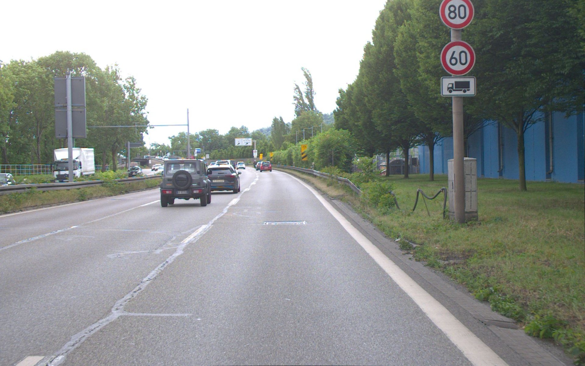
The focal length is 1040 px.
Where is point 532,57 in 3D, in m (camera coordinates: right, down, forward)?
(7.43, -3.73, 32.13)

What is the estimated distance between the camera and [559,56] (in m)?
29.7

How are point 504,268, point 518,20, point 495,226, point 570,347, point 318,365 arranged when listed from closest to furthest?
1. point 318,365
2. point 570,347
3. point 504,268
4. point 495,226
5. point 518,20

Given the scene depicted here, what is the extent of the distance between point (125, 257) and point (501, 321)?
830 centimetres

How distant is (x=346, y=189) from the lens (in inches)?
1762

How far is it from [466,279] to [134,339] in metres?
6.13

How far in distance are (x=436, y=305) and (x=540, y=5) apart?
17142mm

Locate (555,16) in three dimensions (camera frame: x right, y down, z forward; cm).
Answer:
(677, -414, 2665)

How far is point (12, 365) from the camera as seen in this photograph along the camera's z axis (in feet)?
26.1

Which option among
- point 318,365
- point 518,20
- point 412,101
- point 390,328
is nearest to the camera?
point 318,365

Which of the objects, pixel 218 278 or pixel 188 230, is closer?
pixel 218 278

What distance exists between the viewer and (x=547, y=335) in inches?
369

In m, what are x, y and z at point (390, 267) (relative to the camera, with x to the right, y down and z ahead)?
(1.50, 1.31, 15.67)

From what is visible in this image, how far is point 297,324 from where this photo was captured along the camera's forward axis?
10.0 m

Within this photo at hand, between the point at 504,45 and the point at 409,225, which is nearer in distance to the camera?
the point at 409,225

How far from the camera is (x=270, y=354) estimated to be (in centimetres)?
849

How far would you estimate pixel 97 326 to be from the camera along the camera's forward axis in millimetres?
9957

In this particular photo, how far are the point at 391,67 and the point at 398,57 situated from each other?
870 mm

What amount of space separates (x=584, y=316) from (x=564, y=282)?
235 centimetres

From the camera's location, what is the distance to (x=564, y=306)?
10.4 meters

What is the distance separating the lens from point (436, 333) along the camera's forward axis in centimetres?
961

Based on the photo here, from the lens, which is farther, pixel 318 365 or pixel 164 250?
pixel 164 250

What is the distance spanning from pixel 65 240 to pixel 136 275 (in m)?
7.16
